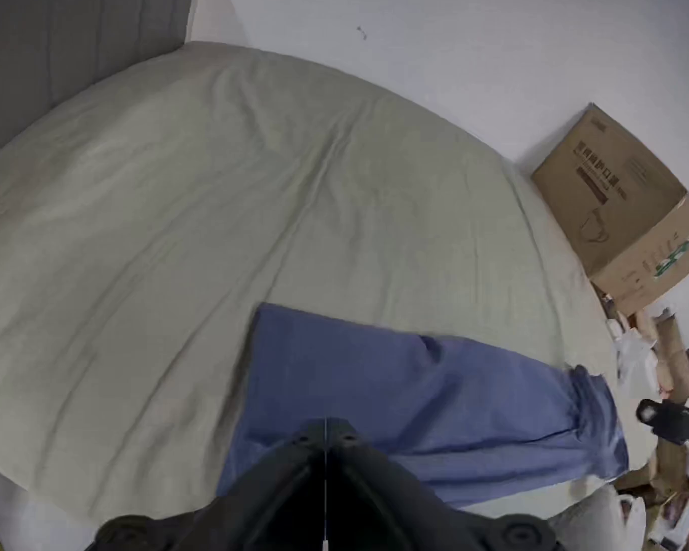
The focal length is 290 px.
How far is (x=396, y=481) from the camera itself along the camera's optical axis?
0.202 feet

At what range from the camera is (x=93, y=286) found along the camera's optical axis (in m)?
0.179

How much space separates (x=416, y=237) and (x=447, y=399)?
0.714ft

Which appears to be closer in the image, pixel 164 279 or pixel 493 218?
pixel 164 279

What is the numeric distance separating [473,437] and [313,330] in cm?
19.4

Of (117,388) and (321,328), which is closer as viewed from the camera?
(117,388)

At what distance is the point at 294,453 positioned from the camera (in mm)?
76

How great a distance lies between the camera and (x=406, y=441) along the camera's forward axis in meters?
0.213

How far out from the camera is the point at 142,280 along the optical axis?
0.661 ft

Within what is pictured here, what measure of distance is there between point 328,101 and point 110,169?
48.8cm

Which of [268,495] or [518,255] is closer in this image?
[268,495]

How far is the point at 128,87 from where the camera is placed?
1.259 ft

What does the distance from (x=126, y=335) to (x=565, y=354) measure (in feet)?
2.034

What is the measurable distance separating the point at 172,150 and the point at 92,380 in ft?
0.977

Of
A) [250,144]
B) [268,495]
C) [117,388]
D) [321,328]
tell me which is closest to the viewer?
[268,495]

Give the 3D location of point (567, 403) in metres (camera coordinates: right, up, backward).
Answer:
(0.351, -0.186, -0.326)

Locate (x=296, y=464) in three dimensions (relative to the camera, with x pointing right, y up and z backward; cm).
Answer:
(-1.3, -5.5, -7.0)

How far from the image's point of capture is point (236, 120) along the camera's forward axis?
0.401 m

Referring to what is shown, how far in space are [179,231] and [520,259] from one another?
572 millimetres

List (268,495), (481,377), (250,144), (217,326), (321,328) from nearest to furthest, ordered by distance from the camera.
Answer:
(268,495), (217,326), (321,328), (481,377), (250,144)

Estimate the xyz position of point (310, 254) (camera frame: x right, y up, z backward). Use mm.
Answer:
(-34, 22, -290)

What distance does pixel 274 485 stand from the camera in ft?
0.197

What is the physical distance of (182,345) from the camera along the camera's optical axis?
0.614ft
